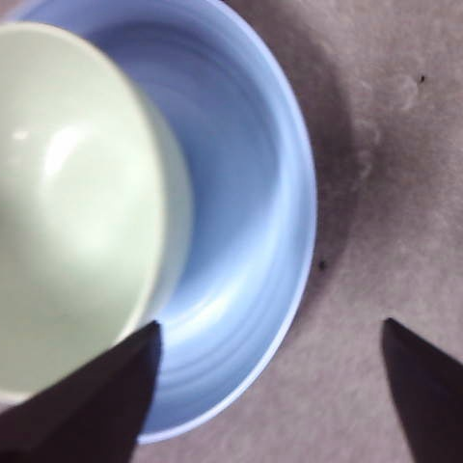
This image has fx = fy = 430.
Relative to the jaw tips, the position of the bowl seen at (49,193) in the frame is higher.
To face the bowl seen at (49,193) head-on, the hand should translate 0.114 m left and 0.009 m up.
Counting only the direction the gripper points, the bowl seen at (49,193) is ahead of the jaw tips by 0.112 m.
